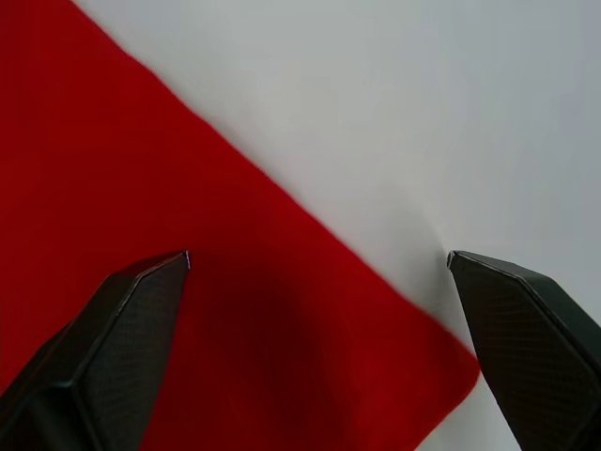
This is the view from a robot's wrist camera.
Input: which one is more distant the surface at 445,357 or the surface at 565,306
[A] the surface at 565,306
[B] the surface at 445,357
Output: B
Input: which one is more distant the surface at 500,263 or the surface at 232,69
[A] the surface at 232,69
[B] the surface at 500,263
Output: A
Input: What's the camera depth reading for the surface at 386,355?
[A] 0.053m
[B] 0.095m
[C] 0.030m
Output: B
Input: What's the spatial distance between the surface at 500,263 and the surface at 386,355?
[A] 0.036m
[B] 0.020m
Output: A
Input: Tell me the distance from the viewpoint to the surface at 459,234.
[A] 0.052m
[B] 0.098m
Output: B
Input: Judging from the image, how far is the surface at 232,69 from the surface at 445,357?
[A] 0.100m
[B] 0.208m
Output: A
